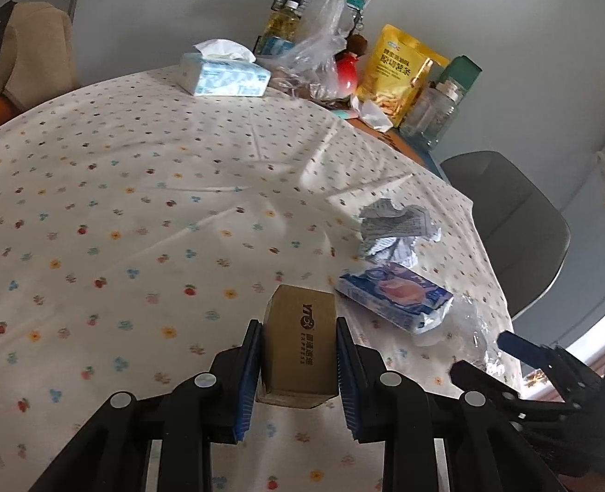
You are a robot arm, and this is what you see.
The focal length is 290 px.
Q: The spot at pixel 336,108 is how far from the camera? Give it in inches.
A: 24.1 in.
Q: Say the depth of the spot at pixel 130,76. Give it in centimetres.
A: 35.7 cm.
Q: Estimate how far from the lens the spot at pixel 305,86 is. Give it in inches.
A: 22.0 in.
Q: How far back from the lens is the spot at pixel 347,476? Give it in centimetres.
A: 11.5 cm.
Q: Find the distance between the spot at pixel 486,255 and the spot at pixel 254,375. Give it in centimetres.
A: 46.6 cm.
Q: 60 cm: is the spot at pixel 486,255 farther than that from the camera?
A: No.
